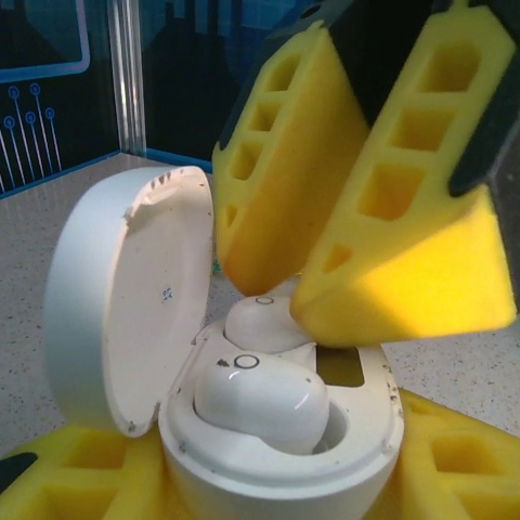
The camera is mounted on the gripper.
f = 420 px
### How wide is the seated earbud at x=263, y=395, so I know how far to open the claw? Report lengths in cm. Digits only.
1.1

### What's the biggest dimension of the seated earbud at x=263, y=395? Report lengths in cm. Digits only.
2.0

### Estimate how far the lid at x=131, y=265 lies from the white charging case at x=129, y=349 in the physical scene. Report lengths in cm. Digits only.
1.2

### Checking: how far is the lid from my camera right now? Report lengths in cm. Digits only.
5.9

